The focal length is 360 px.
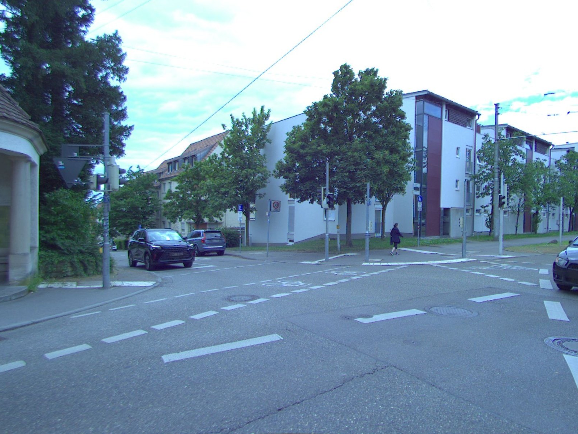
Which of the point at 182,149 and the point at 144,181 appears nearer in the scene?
the point at 144,181

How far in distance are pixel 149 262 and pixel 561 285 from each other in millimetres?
13502

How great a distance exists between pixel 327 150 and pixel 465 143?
1946 centimetres

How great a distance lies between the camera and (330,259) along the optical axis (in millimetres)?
15569

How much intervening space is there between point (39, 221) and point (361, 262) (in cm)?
1100

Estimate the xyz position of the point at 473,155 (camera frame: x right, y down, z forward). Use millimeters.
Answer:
(17837, -5692, 33974)

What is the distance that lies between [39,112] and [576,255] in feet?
49.6

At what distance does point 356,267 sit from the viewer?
40.6 feet

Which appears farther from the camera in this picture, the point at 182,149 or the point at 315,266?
the point at 182,149

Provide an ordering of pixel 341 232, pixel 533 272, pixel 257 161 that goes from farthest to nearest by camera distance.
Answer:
pixel 257 161 → pixel 341 232 → pixel 533 272

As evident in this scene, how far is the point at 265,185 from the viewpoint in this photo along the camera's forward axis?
3275 centimetres

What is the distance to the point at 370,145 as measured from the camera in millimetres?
18657

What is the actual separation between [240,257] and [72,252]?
8.98 metres

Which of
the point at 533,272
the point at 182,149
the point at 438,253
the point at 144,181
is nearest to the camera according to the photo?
the point at 533,272

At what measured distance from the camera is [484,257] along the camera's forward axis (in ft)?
48.9

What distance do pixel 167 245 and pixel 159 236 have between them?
222 centimetres

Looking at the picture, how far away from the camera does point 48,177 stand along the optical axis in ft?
37.6

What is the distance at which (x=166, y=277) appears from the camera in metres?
10.8

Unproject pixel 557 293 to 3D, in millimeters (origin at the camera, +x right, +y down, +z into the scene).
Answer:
(5502, 1503, 7177)

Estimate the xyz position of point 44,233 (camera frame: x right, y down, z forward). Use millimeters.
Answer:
(-6827, 444, 10077)

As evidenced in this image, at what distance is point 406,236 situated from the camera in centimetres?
2611

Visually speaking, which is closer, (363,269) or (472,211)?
(363,269)

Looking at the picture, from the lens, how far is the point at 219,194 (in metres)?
29.8
